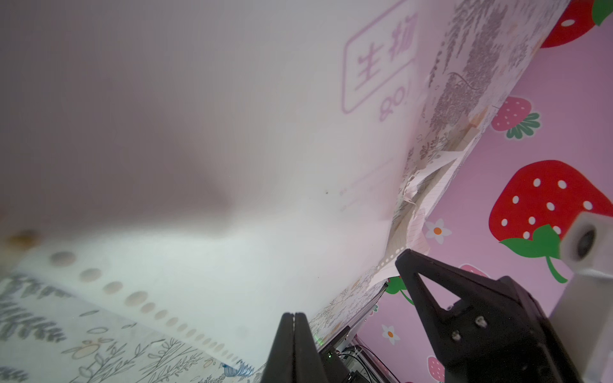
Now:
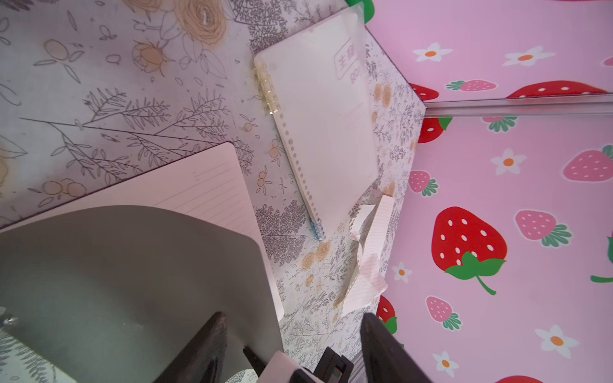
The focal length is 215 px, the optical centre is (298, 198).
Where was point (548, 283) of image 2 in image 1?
out of view
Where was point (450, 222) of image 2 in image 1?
[537, 182]
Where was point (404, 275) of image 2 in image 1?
[440, 235]
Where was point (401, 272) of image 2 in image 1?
[437, 230]
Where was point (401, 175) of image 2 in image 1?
[498, 99]
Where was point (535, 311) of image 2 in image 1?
out of view
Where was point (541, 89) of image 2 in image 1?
out of view
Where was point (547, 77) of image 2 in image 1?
out of view
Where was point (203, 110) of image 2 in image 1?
out of view
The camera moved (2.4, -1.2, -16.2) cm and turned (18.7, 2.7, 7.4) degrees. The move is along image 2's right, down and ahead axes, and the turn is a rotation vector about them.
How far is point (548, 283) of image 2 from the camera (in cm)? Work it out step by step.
In image 1: out of view, so can't triangulate
Estimated depth ≈ 47.4 cm
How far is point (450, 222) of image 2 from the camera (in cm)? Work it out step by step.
In image 1: (537, 182)
Lens distortion: small
Corrected for the turn = (537, 182) rotated by (-18.7, -2.7, -7.4) degrees = (517, 223)
Shift in x = 517 - 450 = 67 px
Pixels from centre = 517 - 298 = 219 px
Depth = (focal length · move right - pixels from centre · move ahead) / shift = (215 · 2.4 - 219 · (-16.2)) / 67 = (516 - (-3547.8)) / 67 = 4063.8 / 67 = 60.7 cm
